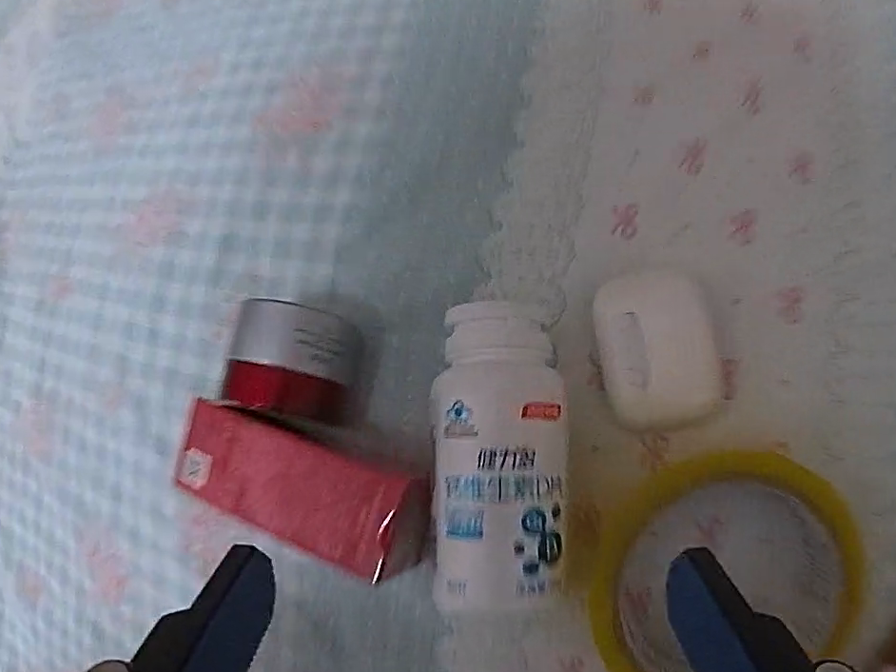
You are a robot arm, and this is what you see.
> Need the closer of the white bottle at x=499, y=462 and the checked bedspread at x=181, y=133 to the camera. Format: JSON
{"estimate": "white bottle"}
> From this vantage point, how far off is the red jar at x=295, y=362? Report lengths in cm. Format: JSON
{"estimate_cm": 20.9}
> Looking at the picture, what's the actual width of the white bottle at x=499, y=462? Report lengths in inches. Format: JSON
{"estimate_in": 1.7}
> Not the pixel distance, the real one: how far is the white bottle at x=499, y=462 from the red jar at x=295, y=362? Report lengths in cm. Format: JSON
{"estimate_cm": 8.5}
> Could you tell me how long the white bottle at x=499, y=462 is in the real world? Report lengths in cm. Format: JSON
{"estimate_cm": 10.4}
